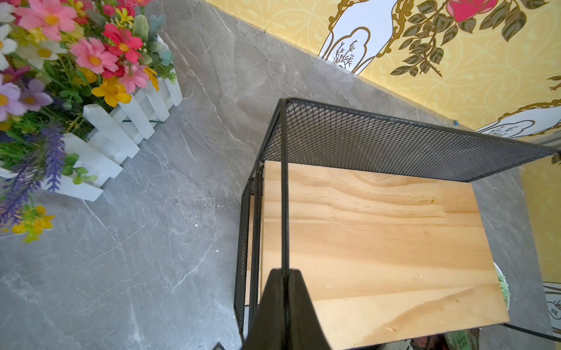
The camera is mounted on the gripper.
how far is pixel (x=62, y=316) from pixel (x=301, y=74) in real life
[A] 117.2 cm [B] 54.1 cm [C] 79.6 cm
[B] 54.1 cm
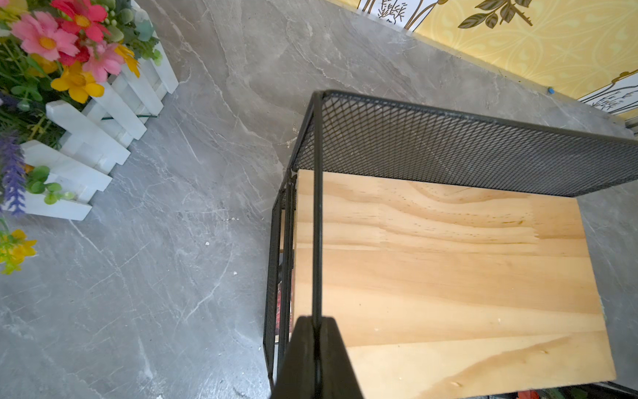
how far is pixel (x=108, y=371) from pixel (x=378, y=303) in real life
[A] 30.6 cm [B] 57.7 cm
[A] 30.6 cm
